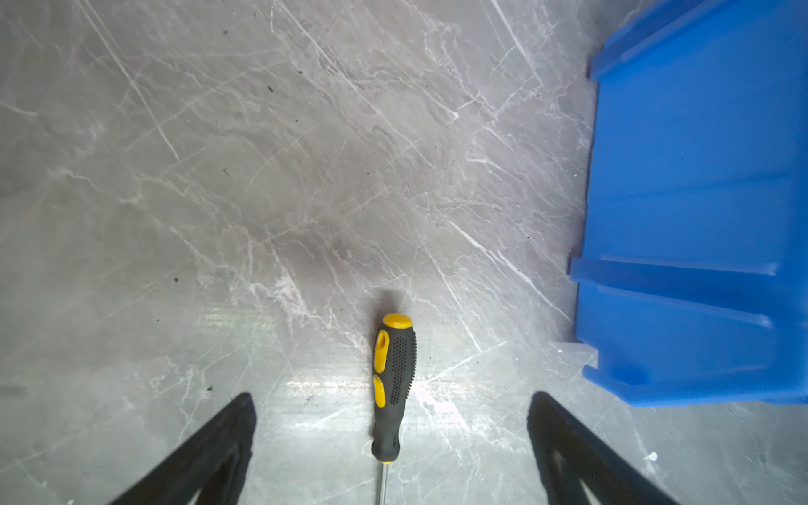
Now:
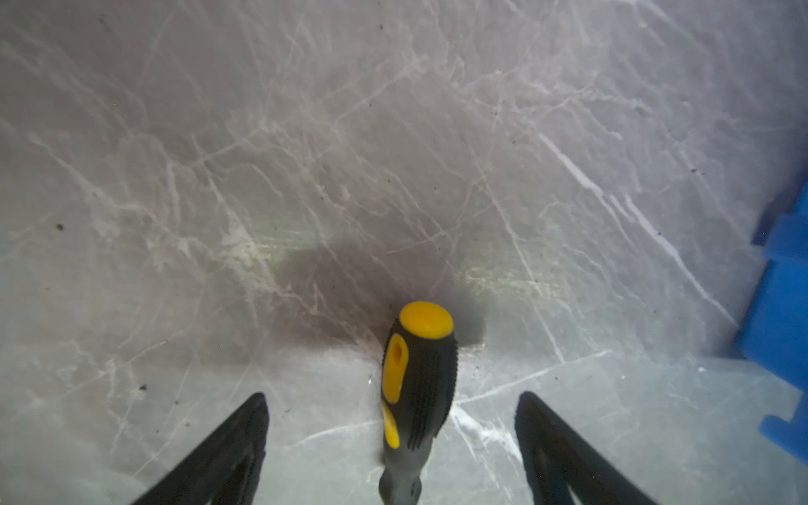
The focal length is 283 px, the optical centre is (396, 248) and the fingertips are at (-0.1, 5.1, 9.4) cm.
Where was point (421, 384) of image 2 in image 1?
[396, 359]
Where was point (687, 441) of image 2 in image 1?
[563, 402]
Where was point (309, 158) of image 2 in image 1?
[329, 236]
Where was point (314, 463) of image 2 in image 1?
[324, 441]
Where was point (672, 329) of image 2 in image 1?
[538, 326]
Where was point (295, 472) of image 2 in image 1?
[310, 450]
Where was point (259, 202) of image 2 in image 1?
[300, 261]
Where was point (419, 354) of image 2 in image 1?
[395, 339]
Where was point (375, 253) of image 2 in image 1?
[365, 288]
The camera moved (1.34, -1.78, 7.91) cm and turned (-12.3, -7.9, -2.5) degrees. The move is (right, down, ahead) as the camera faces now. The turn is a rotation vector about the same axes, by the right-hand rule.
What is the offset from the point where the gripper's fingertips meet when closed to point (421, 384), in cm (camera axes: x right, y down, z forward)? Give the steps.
Same point in image 1: (396, 359)
Lens distortion: small
Corrected for the turn = (396, 359) rotated by (12.3, 7.9, 2.5) degrees = (431, 295)
Shift in y = 295 - 384 = -89 px
Pixels from centre = 295 - 248 = 47 px
Depth = (focal length * move down - pixels from centre * move ahead) / shift = (283 * (-1.78) - 47 * 7.91) / (-89) = (-503.74 - 371.77) / (-89) = -875.51 / (-89) = 9.8 cm
Right of the camera ~ 0.9 cm
Down from the camera ~ 4.5 cm
Offset = (right, down, depth) - fingertips = (0.9, 4.5, 9.8) - (-0.1, 5.1, 9.4) = (1.0, -0.6, 0.4) cm
Between the fingers? maybe
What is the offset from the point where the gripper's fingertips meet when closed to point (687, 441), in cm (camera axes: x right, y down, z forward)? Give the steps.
Same point in image 1: (563, 402)
Lens distortion: small
Corrected for the turn = (563, 402) rotated by (12.3, 7.9, 2.5) degrees = (595, 348)
Shift in y = 348 - 441 = -93 px
Pixels from centre = 348 - 248 = 100 px
Depth = (focal length * move down - pixels from centre * move ahead) / shift = (283 * (-1.78) - 100 * 7.91) / (-93) = (-503.74 - 791) / (-93) = -1294.74 / (-93) = 13.9 cm
Right of the camera ~ 14.3 cm
Down from the camera ~ 8.9 cm
Offset = (right, down, depth) - fingertips = (14.3, 8.9, 13.9) - (-0.1, 5.1, 9.4) = (14.4, 3.8, 4.5) cm
Between the fingers? no
